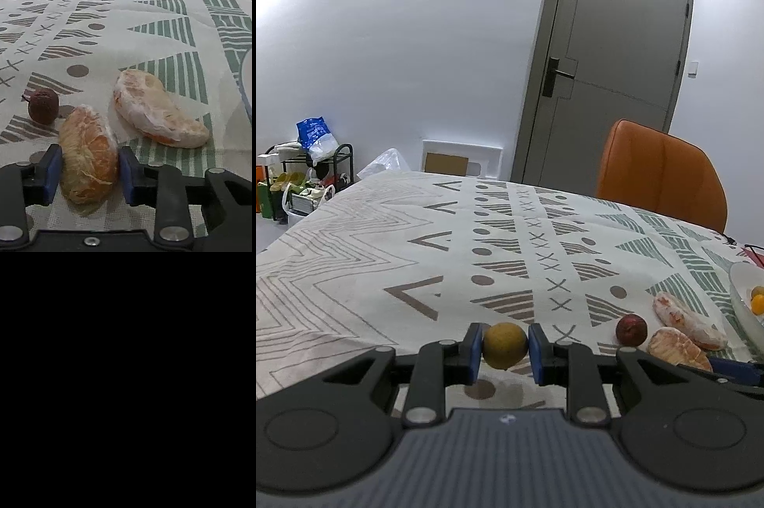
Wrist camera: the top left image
Input: Give your best guess for how wide the dark red fruit at pixel <43, 106> is. (in cm) Reply in plain English.
Output: roughly 2.3 cm
Input: Could you tell me how far apart the table at pixel <122, 16> and the peeled citrus segment at pixel <158, 114> really are? (in cm) Reply in plain English.
Output: Roughly 19.4 cm in a straight line.
Input: Who is nearer to the camera, the peeled citrus segment at pixel <158, 114> or the table at pixel <122, 16>? Reply in plain English.
Output: Going with the peeled citrus segment.
